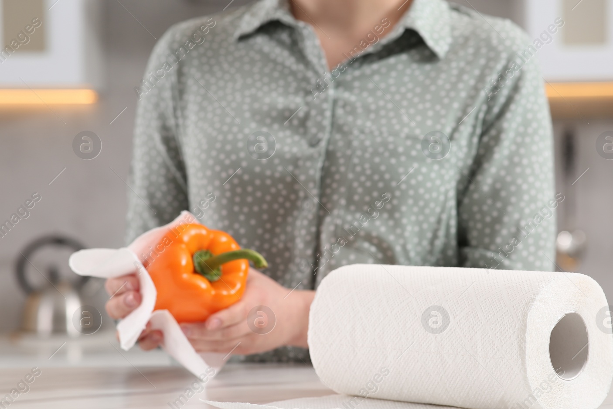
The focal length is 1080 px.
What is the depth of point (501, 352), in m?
0.870
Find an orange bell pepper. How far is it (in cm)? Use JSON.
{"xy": [199, 272], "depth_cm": 113.9}
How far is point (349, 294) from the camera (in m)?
0.932
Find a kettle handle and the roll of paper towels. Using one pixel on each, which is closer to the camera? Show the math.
Kettle handle: pixel (33, 249), depth ~ 197.5 cm
Roll of paper towels: pixel (454, 348), depth ~ 88.4 cm
Depths: 88.4 < 197.5
Answer: roll of paper towels
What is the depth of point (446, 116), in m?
1.250
